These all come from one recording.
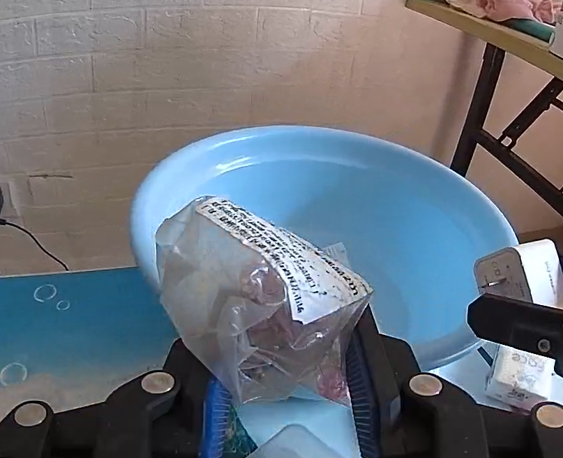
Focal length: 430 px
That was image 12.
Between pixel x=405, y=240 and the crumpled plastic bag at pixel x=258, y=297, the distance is 28.7 centimeters.
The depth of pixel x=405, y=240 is 35.5 centimeters.
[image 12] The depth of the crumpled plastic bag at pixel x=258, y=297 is 9.0 centimeters.
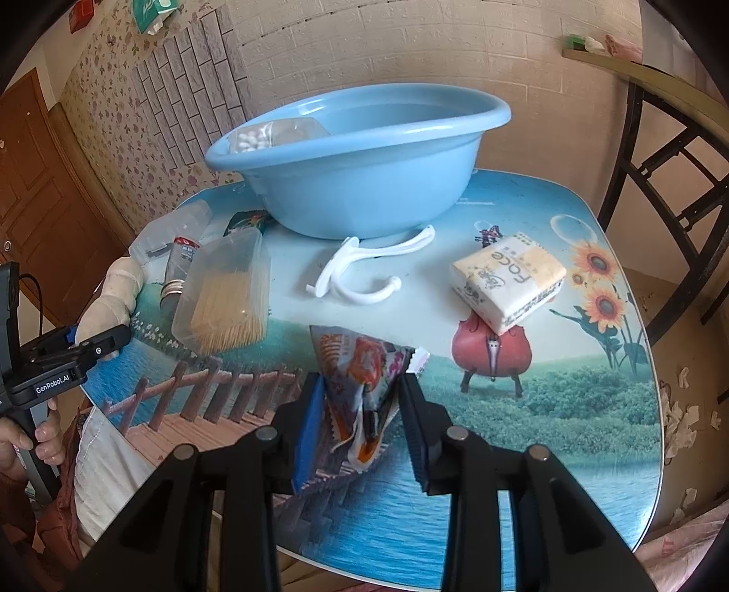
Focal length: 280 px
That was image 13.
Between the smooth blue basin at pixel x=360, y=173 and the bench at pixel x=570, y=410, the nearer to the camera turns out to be the bench.
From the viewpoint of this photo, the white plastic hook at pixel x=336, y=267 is 17.5 centimeters away.
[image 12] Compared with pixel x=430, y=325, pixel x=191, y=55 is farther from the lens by 40.1 centimeters.
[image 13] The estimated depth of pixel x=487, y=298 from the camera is 13.4 centimeters.
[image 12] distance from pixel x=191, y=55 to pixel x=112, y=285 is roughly 50.7 centimeters
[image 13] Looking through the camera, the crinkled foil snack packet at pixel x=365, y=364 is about 11.1 centimeters away.
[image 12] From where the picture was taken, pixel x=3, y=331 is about 26.5 centimeters away.
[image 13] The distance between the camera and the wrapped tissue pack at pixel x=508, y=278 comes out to 13.7 centimeters.
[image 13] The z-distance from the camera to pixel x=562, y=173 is 56.2 centimeters.
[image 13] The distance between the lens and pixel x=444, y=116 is 23.3 centimeters.
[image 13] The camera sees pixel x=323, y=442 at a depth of 12.2 centimeters.
